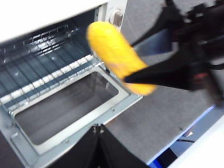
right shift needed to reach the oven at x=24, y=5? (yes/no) No.
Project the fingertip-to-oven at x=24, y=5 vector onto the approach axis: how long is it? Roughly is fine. 13in.
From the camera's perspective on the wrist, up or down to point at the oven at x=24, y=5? Up.
